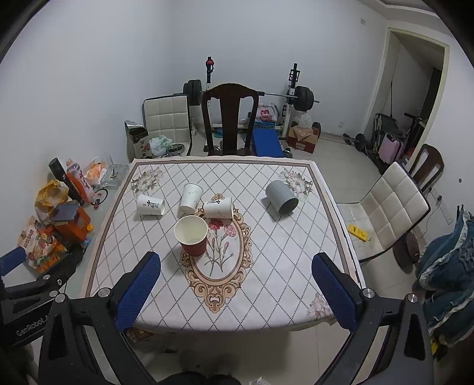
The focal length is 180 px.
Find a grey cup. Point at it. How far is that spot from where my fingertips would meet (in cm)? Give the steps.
Where the fingertips would meet: at (237, 251), depth ≈ 12.9 cm
Grey cup: at (280, 196), depth ≈ 60.1 cm
Forward = object depth - fingertip depth = 60.1 - 12.9 = 47.2 cm
Right of the fingertips ≈ 15.1 cm
Down from the fingertips ≈ -5.1 cm
Distance = sqrt(forward^2 + right^2 + down^2) = sqrt(47.2^2 + 15.1^2 + (-5.1)^2) = 49.8 cm
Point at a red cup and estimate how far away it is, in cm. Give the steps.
Pixel: (192, 235)
Edges: (174, 236), (206, 236)
Apparent span = 206 - 174 = 32 px
Real span ≈ 8.5 cm
Distance = focal length * real span / apparent span = 180 * 8.5 / 32 = 47.8 cm
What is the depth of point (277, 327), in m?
0.401
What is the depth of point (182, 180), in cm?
74.2
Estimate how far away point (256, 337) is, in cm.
92.0
